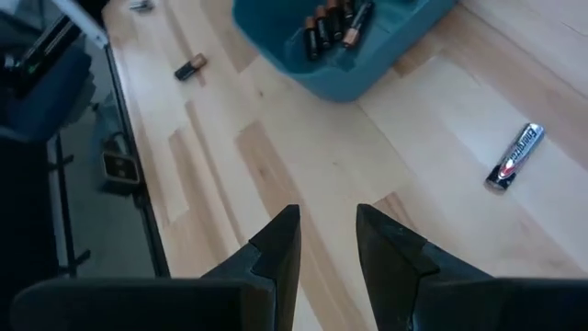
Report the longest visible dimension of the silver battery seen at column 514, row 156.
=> 0.053 metres
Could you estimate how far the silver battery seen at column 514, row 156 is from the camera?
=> 0.202 metres
